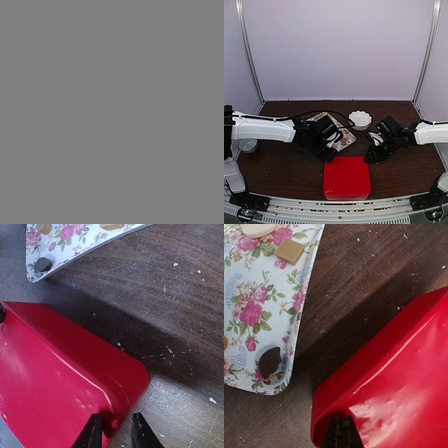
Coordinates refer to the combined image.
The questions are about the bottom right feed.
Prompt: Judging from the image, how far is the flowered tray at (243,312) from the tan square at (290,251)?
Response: Estimated: 3.0 in.

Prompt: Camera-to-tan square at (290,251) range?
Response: Depth: 5.1 in.

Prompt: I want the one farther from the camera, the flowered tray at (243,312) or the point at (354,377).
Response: The flowered tray at (243,312).

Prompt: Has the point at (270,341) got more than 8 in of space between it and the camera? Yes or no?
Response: No.

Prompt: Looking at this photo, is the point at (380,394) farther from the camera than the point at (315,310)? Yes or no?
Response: No.

